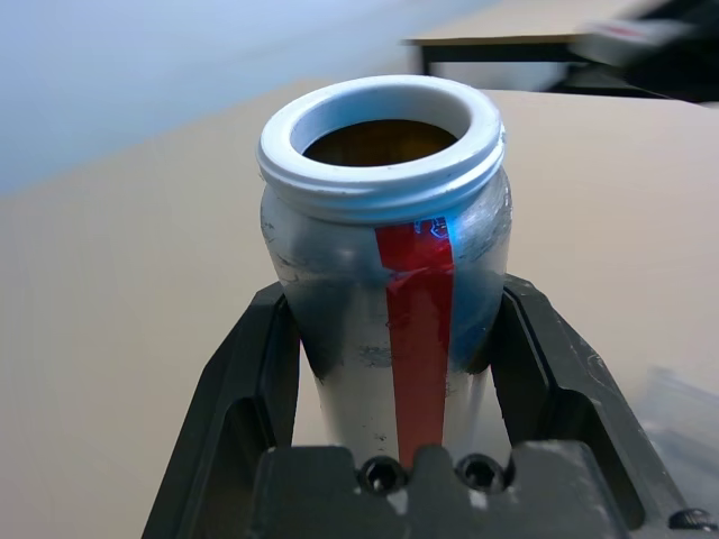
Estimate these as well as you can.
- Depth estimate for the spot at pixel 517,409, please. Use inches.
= 3.7
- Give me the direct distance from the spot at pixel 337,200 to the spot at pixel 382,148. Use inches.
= 1.4
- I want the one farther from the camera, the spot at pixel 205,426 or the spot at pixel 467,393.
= spot at pixel 467,393
